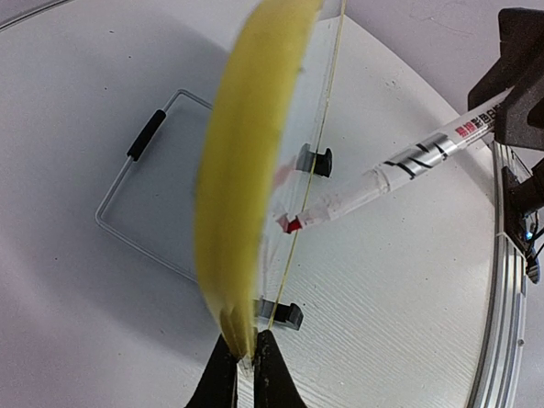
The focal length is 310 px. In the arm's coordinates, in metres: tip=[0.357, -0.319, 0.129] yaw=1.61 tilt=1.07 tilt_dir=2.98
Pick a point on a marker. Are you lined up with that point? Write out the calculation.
Marker: at (471, 127)
Spot straight below the gripper: (188, 352)
Gap right in the picture ≈ 0.057 m
Gap up in the picture ≈ 0.056 m
Picture right, in the arm's axes = (cos(yaw), sin(yaw)) = (cos(1.61), sin(1.61)) = (-0.039, 0.999)
Picture up, in the arm's axes = (-sin(yaw), cos(yaw)) = (-0.999, -0.039)
Move = gap right × picture right + gap up × picture up = 0.057 × (-0.039, 0.999) + 0.056 × (-0.999, -0.039) = (-0.058, 0.055) m
New position = tip + move = (0.357, -0.319) + (-0.058, 0.055) = (0.299, -0.264) m
Distance to move = √((-0.058)² + 0.055²) = 0.080 m
Lined up (within 0.02 m)? 0.080 ≥ 0.02, so no
